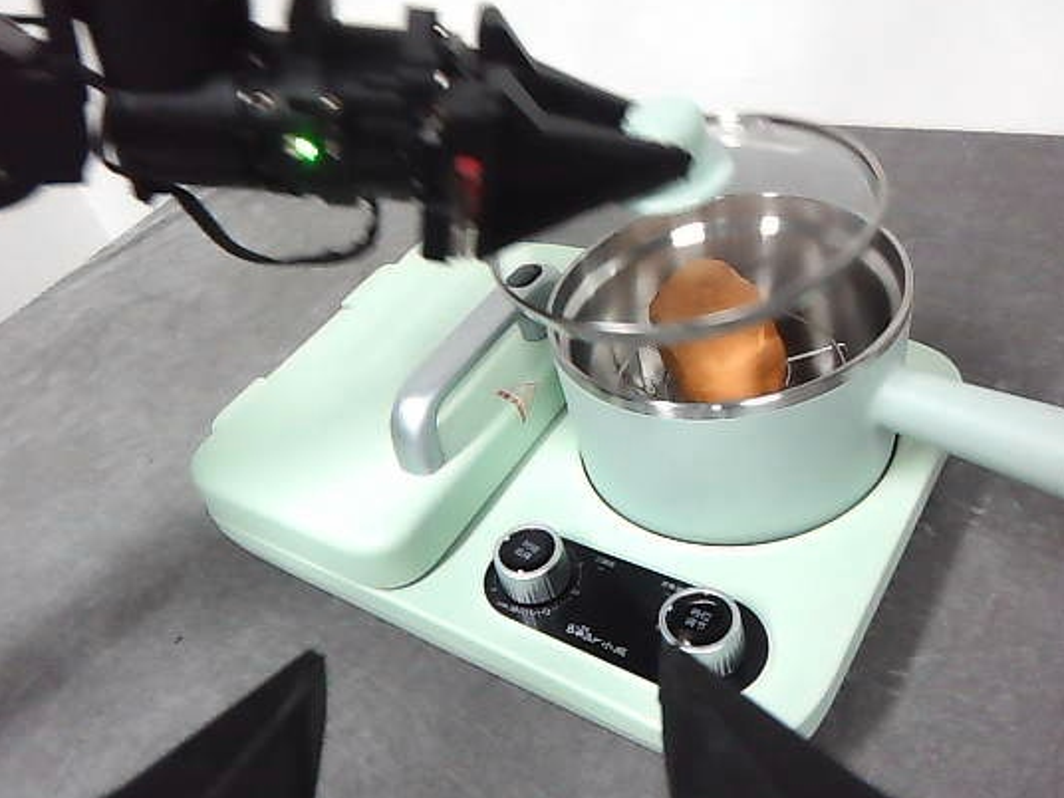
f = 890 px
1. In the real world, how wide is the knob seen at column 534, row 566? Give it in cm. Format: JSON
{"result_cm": 3.4}
